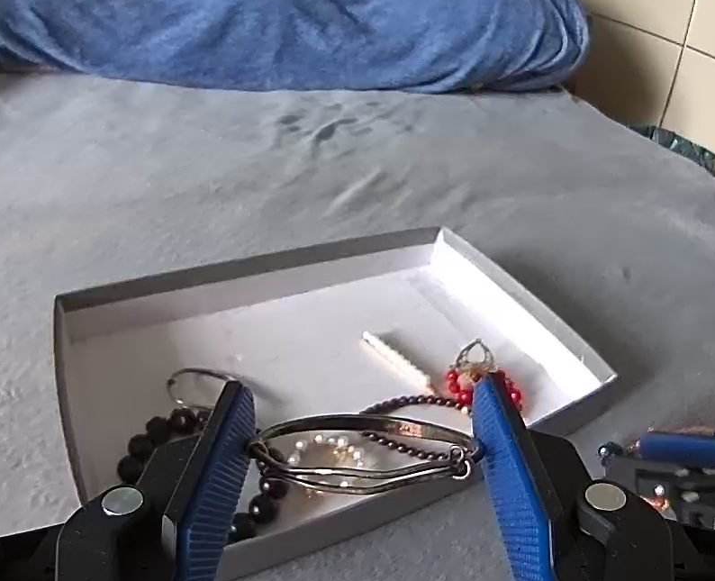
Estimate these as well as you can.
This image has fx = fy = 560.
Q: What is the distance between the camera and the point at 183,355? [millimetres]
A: 327mm.
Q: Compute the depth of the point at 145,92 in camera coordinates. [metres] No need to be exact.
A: 0.79m.
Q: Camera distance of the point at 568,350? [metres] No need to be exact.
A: 0.34m.
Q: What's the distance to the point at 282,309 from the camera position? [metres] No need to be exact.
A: 0.38m.
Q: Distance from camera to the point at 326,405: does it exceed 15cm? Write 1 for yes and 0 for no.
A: 1
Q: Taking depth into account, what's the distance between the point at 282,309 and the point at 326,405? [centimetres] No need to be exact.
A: 9cm.
